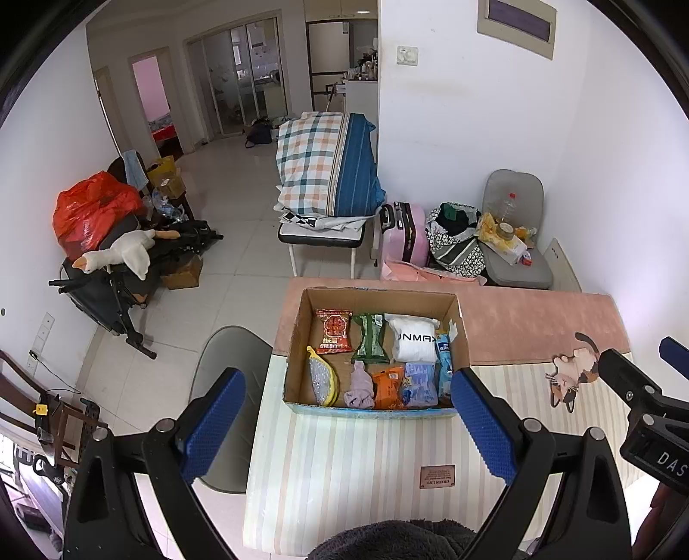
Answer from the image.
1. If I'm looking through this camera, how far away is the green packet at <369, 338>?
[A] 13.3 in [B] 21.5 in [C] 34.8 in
[B] 21.5 in
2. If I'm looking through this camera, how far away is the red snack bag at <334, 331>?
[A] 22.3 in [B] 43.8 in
[A] 22.3 in
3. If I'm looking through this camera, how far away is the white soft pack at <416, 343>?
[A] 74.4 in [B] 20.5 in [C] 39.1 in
[B] 20.5 in
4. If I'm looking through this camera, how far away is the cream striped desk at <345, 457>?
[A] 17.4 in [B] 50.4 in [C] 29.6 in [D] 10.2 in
[A] 17.4 in
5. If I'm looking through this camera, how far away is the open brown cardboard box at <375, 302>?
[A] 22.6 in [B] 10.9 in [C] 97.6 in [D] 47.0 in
[A] 22.6 in
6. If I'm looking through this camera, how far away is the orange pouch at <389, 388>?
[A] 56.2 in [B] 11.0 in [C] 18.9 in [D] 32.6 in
[C] 18.9 in
